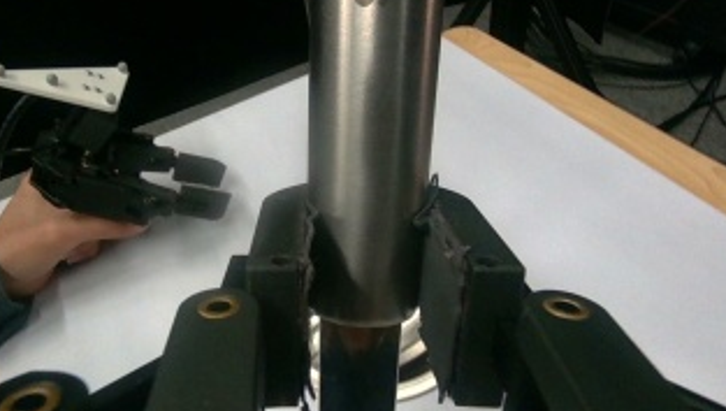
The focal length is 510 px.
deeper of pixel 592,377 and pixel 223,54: pixel 223,54
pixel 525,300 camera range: 7.6 cm
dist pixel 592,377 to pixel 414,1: 6.0 cm
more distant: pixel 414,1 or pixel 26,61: pixel 26,61
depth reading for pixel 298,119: 49.7 cm
